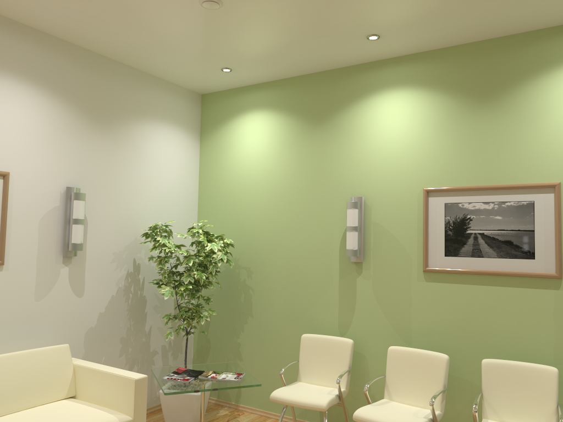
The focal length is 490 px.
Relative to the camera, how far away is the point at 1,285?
3.62m

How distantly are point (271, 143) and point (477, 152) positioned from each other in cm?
199

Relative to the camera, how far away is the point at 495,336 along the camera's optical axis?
146 inches

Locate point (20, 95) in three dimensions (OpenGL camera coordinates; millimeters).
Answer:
(-2015, 894, -3765)

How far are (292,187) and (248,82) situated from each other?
48.2 inches

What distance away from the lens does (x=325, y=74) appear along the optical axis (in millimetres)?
4661

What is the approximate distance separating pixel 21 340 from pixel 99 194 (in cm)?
135

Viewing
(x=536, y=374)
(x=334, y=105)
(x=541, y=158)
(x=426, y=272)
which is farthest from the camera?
(x=334, y=105)

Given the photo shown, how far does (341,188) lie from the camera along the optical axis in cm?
449

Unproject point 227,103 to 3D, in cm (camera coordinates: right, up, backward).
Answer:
(-59, 117, -530)

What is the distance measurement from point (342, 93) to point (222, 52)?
3.81ft

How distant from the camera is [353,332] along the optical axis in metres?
4.33

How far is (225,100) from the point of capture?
17.4 feet

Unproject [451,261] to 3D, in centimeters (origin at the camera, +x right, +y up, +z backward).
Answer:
(137, -41, -392)

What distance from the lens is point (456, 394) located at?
12.6 feet

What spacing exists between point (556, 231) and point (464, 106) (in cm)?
119

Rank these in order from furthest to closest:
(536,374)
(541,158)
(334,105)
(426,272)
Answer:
(334,105), (426,272), (541,158), (536,374)

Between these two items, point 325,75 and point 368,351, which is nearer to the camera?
point 368,351

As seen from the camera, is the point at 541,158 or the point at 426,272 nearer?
the point at 541,158

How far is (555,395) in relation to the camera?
3.30 m

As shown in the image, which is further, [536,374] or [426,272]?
[426,272]

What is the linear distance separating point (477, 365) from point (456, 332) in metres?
0.28

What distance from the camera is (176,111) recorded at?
5.17 meters
